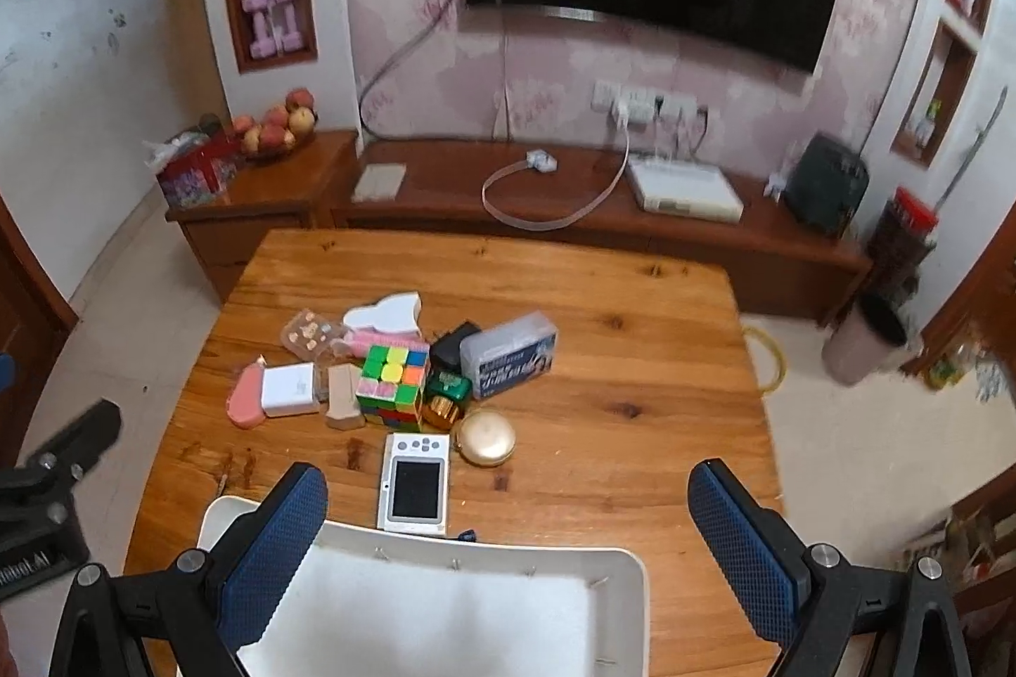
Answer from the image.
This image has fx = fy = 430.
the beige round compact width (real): 2.0 inches
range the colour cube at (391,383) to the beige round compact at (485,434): 3.6 inches
